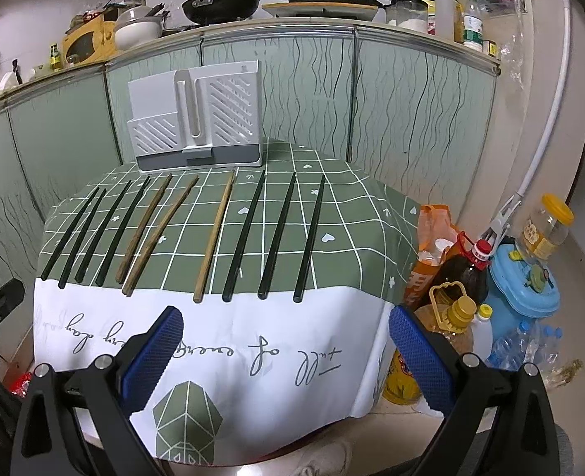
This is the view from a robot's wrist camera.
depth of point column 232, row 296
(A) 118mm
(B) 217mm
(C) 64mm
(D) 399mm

B

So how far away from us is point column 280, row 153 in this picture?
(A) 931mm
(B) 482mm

B

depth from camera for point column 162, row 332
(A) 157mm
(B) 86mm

B

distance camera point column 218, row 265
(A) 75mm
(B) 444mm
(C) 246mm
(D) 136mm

C

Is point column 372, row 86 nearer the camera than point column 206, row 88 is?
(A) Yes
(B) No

B

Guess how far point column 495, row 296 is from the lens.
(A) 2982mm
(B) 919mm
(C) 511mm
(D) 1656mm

C

